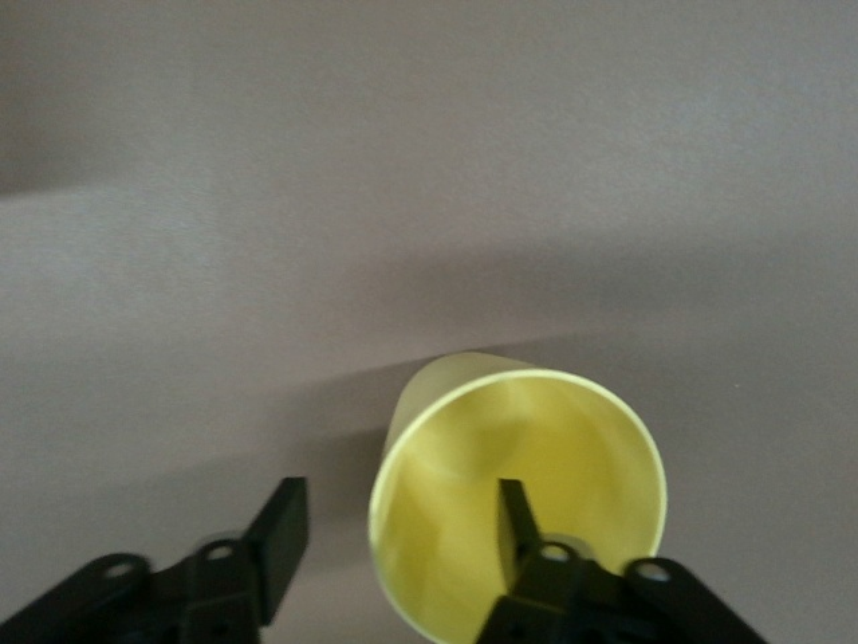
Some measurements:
How far should the end effector advance along its axis to be level with the cup at pixel (535, 456)? Use a full sentence.
The approach depth from the fingertips to the cup at pixel (535, 456) is about 1.4 inches.
Please report the left/right offset of the cup at pixel (535, 456) from the gripper. Use a full sentence.
The TCP must translate sideways to align with the cup at pixel (535, 456), by 1.9 inches to the right.
How much up or down, in gripper terms, separates the jaws' aim from the cup at pixel (535, 456)? Use a full sentence.
The gripper's vertical error to the cup at pixel (535, 456), expressed in its own frame, is 0.4 inches up.
